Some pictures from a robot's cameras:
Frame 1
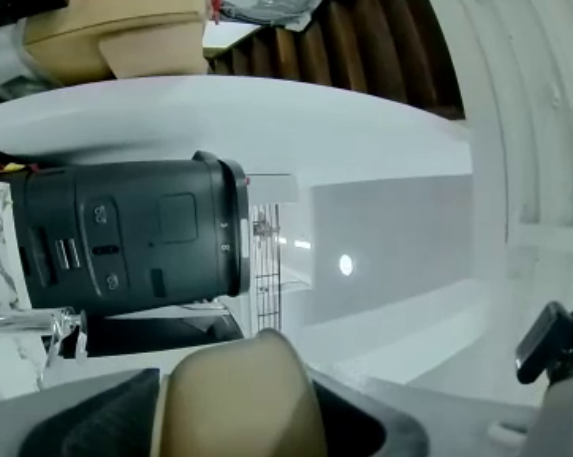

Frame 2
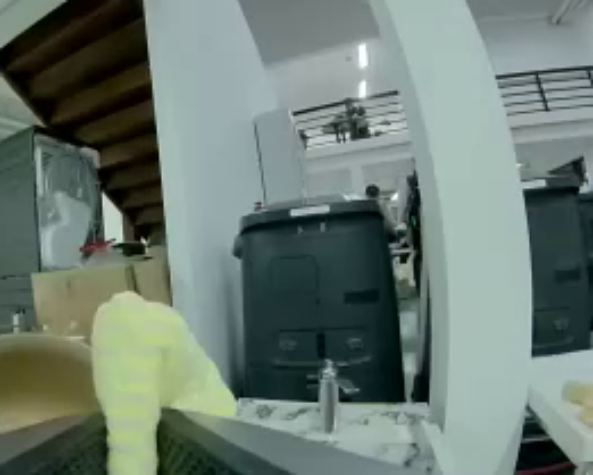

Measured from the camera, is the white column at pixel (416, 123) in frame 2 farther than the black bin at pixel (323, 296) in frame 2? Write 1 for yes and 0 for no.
0
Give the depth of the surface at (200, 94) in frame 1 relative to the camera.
Around 638 mm.
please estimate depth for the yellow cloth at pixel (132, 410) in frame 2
Around 88 mm.
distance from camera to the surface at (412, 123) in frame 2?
Around 1016 mm.
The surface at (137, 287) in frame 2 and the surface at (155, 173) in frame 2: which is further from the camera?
The surface at (155, 173) in frame 2.
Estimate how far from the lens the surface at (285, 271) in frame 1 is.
Around 5552 mm.
